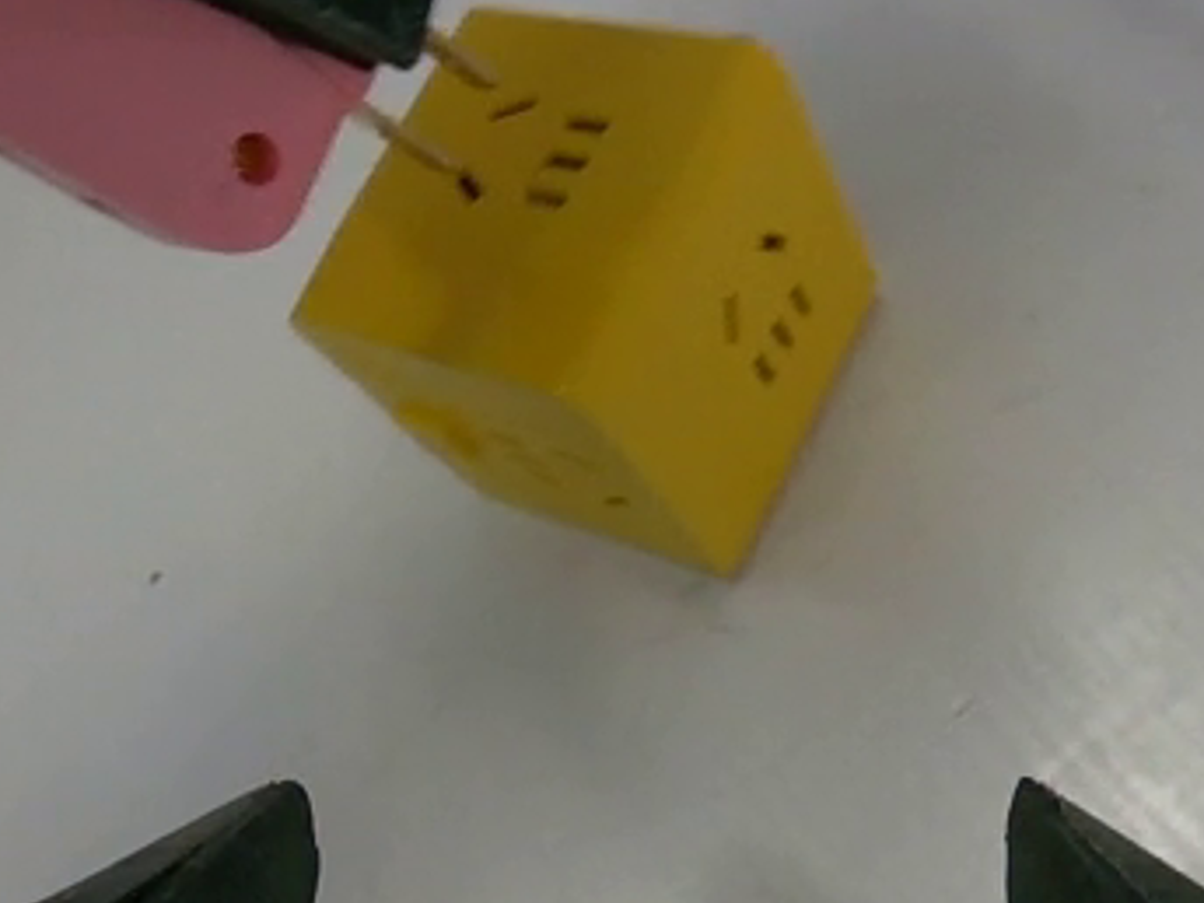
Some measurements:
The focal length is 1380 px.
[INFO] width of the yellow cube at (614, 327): 7.7 centimetres.
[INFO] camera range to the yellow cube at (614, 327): 18.1 centimetres.
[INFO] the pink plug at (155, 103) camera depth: 14.8 centimetres.
